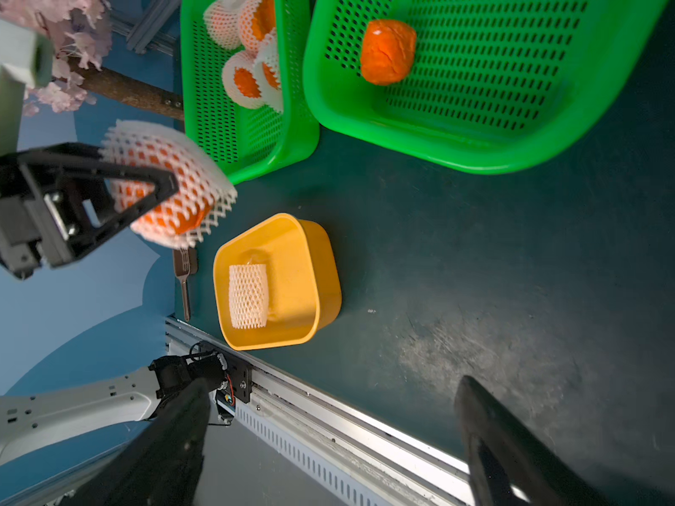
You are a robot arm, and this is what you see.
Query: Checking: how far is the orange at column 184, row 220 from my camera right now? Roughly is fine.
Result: approximately 22 centimetres
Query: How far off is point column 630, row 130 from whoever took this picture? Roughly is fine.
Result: approximately 23 centimetres
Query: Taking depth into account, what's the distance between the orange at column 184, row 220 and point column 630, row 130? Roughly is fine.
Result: approximately 36 centimetres
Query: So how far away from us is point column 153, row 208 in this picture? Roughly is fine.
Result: approximately 21 centimetres
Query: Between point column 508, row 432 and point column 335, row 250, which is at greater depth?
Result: point column 335, row 250
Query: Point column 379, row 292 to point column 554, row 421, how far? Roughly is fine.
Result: approximately 20 centimetres
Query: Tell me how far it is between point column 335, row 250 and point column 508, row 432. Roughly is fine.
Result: approximately 35 centimetres
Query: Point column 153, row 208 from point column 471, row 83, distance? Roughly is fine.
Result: approximately 31 centimetres
